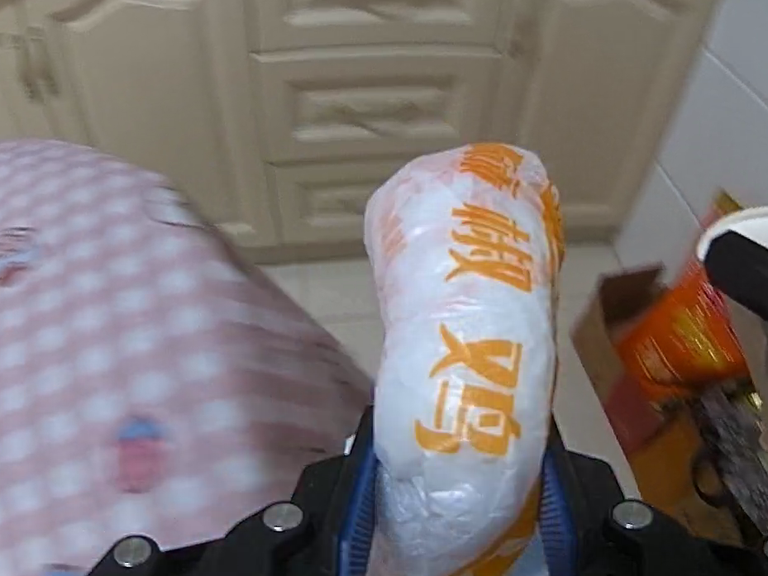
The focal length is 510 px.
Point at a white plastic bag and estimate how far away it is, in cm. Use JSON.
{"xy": [470, 351], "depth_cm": 9.8}
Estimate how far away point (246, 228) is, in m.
1.004
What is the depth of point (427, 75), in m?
0.810
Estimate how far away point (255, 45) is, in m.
0.695
